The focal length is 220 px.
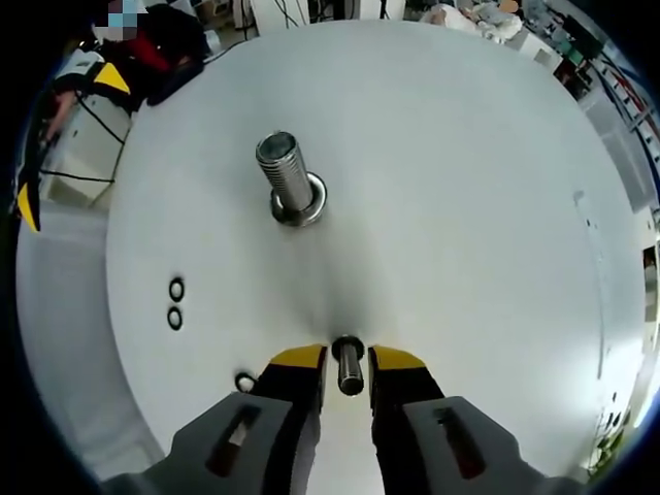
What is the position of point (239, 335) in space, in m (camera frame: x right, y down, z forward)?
(-0.067, 0.056, 0.131)

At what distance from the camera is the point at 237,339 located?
130 mm

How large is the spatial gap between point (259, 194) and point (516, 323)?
0.226 m

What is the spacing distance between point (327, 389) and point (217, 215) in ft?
0.487

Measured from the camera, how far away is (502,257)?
137 millimetres

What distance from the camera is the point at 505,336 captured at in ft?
0.407

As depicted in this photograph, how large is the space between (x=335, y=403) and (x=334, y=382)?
0.017 m

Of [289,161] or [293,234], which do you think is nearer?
[289,161]

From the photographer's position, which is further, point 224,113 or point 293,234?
point 224,113

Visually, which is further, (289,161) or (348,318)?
(348,318)

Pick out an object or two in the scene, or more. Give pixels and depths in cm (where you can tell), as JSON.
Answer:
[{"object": "large bolt", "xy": [290, 177], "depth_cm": 9.4}, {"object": "small bolt", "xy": [348, 372]}, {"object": "white table", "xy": [464, 206], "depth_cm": 14.6}]

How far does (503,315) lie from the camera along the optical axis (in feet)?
0.419

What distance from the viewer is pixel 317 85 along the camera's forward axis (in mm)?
177

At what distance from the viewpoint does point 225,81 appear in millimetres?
189

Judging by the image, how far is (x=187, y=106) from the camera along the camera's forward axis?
0.185 meters

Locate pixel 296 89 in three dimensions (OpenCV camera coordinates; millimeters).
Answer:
(-42, -168, 176)

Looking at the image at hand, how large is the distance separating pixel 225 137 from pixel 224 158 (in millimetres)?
27

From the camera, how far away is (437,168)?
0.501 feet
